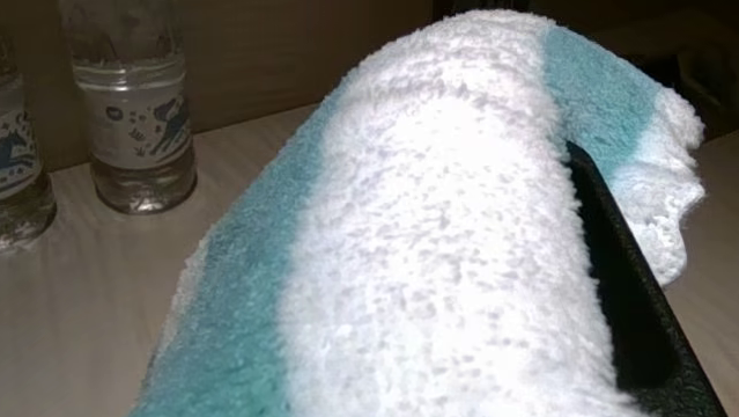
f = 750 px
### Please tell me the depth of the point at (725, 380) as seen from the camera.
42.6 cm

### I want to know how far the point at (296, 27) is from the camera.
55.6 cm

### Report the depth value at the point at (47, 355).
42.9 cm

